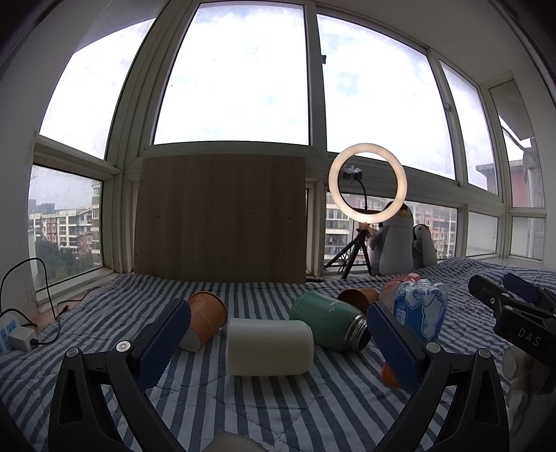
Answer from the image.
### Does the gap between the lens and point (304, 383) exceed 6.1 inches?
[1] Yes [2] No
1

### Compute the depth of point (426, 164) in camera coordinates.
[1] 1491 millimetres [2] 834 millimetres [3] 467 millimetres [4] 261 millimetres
2

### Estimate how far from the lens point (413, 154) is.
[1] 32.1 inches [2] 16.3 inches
1

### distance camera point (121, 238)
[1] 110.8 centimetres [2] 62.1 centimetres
2

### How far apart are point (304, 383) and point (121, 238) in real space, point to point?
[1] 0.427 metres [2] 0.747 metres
2

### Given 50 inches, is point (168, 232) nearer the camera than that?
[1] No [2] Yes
2

